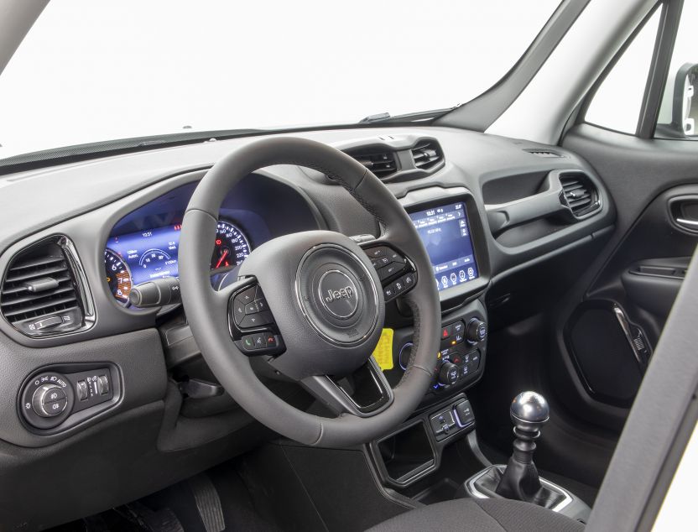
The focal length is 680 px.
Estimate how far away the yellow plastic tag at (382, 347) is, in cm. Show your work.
Edge pixels: (383, 328), (383, 370)
Physical span ~ 9.9 cm
Apparent span = 370 - 328 = 42 px
Distance = focal length * physical span / apparent span = 680 * 9.9 / 42 = 160.3 cm
